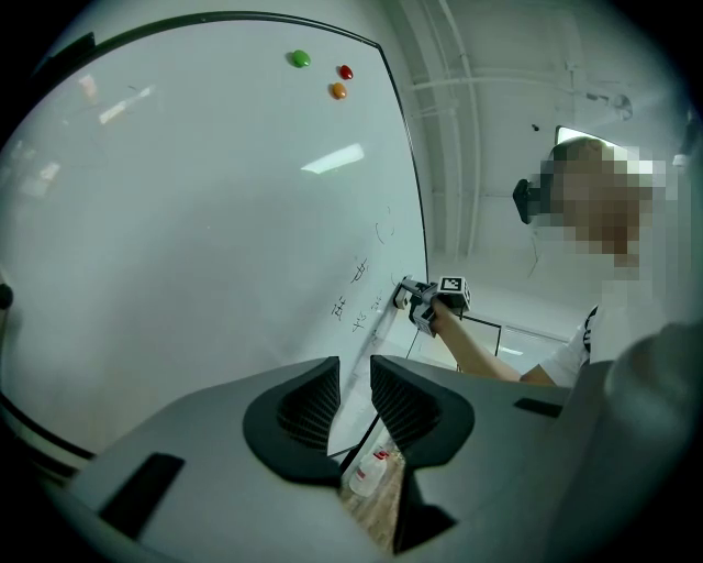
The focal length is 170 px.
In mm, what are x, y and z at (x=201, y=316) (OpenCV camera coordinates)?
(-149, 36, 127)

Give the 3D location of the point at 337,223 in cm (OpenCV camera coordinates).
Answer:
(-2.5, -8.8, 25.4)

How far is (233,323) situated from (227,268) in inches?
2.39

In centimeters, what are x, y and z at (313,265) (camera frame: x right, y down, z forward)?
(-5.8, -2.0, 23.3)

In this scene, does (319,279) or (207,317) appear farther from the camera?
(319,279)

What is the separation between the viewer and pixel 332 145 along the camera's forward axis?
208mm

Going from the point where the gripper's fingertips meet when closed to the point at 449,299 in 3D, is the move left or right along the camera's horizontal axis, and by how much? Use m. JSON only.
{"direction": "right", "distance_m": 0.239}

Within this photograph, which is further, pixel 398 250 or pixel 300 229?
pixel 398 250

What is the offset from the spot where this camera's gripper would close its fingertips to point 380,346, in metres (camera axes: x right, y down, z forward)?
(0.077, 0.162, 0.390)

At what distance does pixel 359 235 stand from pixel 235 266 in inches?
8.53

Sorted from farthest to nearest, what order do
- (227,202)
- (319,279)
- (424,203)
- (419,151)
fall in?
(424,203) → (419,151) → (319,279) → (227,202)

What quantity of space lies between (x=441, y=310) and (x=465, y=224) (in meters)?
2.439

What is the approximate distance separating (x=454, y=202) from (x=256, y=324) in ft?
7.923

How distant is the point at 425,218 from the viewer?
2.009 metres

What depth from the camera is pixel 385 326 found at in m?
0.492

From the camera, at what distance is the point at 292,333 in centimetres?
22.3

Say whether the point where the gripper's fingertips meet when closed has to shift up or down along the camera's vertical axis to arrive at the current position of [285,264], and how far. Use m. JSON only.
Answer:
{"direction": "up", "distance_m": 0.072}

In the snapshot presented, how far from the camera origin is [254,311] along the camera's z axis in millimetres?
173

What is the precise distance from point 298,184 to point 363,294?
24.5 centimetres

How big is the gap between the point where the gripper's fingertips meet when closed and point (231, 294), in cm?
14.6

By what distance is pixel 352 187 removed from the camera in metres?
0.263

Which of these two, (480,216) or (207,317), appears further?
(480,216)

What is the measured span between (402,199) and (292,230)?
13.95 inches

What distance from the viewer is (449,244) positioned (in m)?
2.420

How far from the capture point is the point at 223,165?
115mm

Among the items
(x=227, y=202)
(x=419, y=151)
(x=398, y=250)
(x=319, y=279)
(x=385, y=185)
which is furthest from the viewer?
(x=419, y=151)

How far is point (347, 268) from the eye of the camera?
297 millimetres
